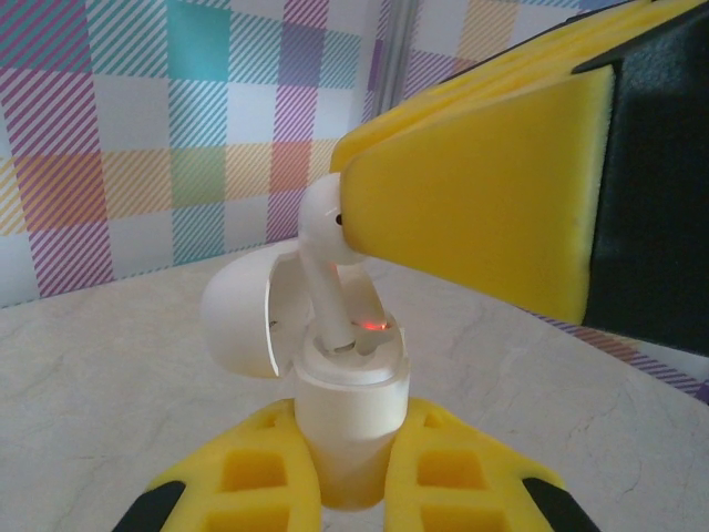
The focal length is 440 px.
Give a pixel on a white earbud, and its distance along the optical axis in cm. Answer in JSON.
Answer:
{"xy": [320, 227], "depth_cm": 7.0}

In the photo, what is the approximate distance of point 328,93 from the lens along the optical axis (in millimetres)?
754

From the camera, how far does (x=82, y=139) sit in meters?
0.500

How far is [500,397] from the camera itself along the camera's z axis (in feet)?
1.633

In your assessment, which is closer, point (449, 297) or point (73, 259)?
point (73, 259)

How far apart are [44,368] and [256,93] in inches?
17.84

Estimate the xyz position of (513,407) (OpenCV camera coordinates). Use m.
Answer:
(0.186, 0.157, 0.488)

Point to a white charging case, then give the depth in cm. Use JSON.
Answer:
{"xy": [349, 399], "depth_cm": 6.7}

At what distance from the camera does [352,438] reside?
0.229 ft

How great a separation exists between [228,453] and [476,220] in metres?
0.051

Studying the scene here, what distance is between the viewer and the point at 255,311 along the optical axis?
6.6 cm

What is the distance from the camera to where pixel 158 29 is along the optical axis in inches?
20.24

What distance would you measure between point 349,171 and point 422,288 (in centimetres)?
64.6

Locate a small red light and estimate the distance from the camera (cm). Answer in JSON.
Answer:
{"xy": [374, 326], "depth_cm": 8.3}

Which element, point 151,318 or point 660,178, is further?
point 151,318

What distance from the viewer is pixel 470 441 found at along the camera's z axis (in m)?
0.070

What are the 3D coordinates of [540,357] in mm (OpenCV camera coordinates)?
(259, 121, 583)

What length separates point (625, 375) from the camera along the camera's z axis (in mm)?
580

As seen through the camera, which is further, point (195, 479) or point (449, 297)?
point (449, 297)

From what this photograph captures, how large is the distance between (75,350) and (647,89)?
52.5 centimetres
